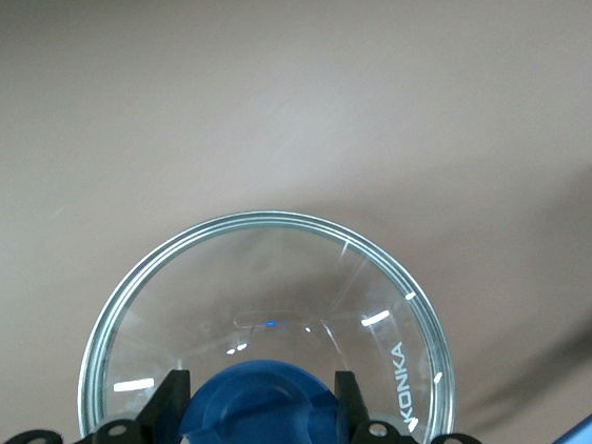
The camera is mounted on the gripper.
how far away is point (12, 372) from point (389, 238)
Report lengths in m.
Answer:
approximately 0.334 meters
Work out how far point (551, 425) is from the camera's viewpoint. Report lengths in m.
Answer:
approximately 0.339 meters
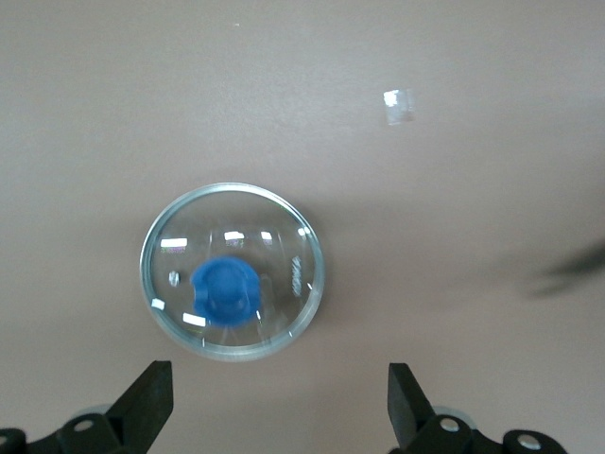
how far away is point (156, 352) from the lid at (273, 228)
Report lengths in m.
Answer:
approximately 0.170 meters
Work out how far the lid at (273, 228) is from the camera's viewpoint. Report lengths in m.
Answer:
approximately 0.340 meters
